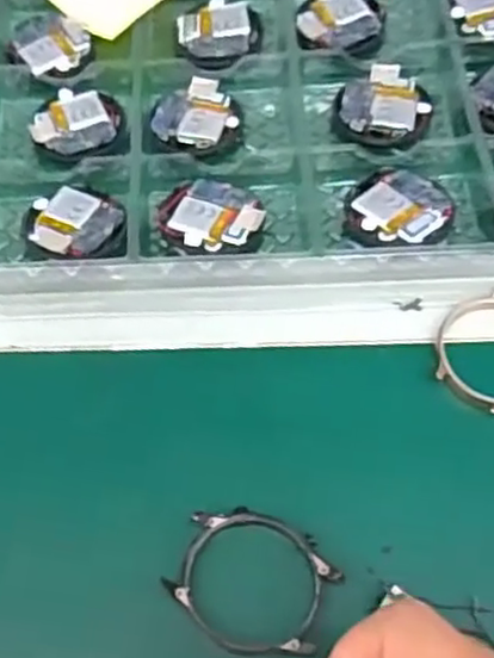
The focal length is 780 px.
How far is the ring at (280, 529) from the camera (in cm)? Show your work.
Edges: (162, 584), (313, 642)
Actual span ≈ 5.4 cm
Apparent span = √((313 − 162)² + (642 − 584)²) = 162 px
Depth = focal length × actual span / apparent span = 780 × 5.4 / 162 = 26.0 cm
